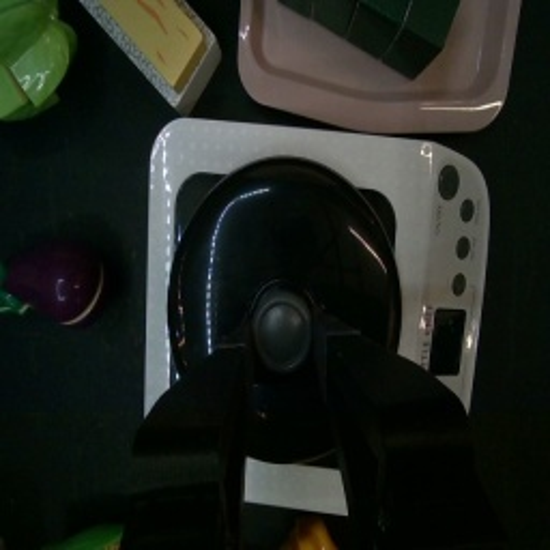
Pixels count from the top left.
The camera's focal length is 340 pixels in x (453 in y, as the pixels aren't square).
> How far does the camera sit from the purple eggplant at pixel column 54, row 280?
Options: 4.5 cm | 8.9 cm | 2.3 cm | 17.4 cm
17.4 cm
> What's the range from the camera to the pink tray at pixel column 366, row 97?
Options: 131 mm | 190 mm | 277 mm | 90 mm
190 mm
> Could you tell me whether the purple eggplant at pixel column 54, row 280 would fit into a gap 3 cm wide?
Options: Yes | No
No
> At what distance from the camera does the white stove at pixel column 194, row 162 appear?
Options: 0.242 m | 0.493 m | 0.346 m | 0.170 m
0.170 m
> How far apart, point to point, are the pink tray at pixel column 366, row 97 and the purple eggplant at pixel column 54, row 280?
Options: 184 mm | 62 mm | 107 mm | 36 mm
184 mm
